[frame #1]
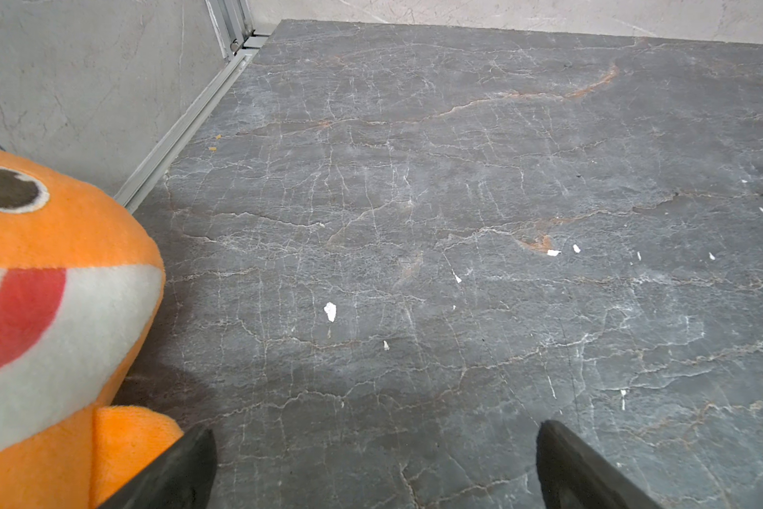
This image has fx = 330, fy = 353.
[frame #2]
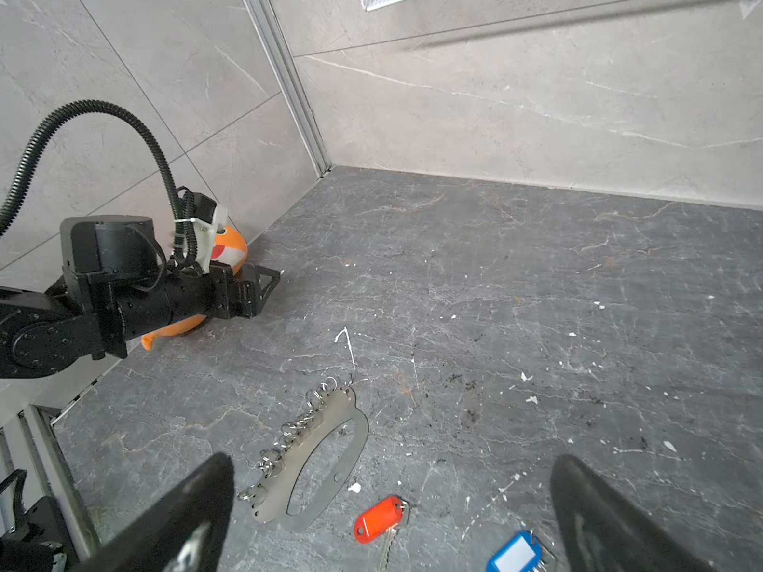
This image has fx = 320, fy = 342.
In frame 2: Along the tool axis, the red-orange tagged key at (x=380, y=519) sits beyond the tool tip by 0.113 m.
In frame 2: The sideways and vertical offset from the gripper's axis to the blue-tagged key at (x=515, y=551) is 0.099 m to the right and 0.209 m down.
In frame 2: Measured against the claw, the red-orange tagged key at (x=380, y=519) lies left.
